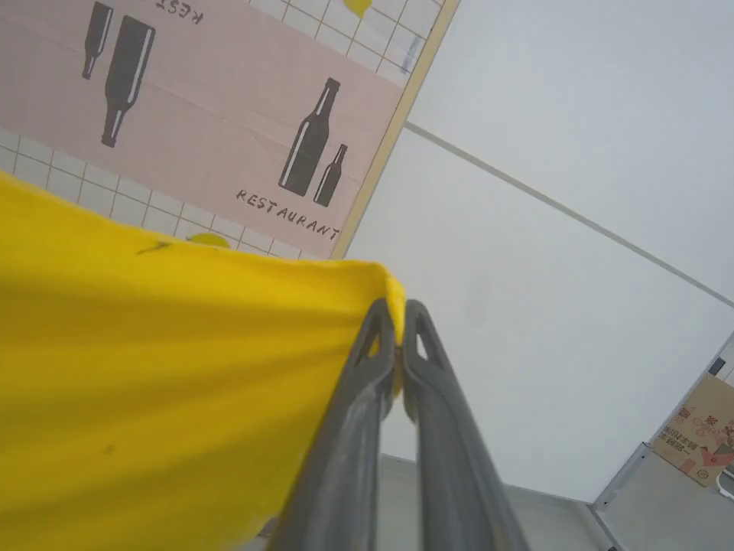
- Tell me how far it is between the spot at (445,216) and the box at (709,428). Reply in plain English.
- It comes to 204.8 cm.
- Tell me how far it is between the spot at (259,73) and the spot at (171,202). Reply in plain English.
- It comes to 24.6 cm.
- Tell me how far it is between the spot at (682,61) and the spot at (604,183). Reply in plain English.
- It comes to 30.3 cm.
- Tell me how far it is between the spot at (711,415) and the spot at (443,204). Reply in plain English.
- It comes to 203.1 cm.
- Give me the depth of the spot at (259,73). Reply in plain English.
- The camera is 57.4 cm from the spot at (259,73).
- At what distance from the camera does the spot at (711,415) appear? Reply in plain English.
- Around 179.1 cm.
